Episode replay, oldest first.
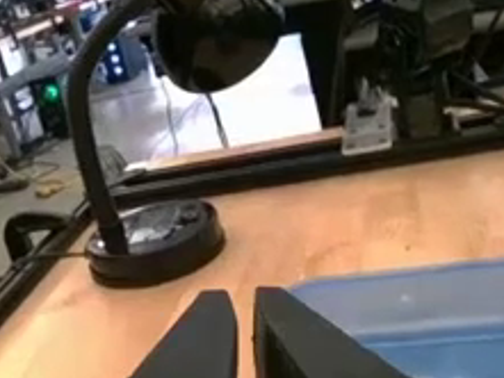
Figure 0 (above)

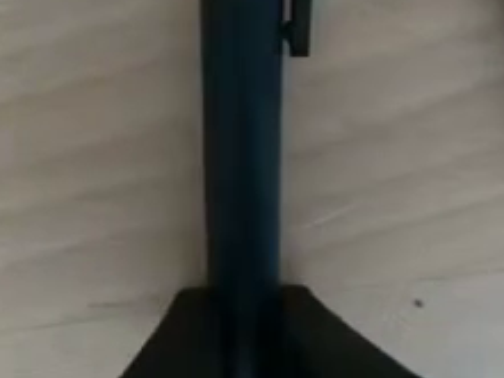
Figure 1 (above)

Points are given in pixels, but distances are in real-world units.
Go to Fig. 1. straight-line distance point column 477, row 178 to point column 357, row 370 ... 4 centimeters
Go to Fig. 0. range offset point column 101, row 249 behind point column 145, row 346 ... 13 centimeters
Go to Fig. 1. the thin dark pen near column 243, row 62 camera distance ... 10 centimeters
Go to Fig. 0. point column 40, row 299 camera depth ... 67 centimeters
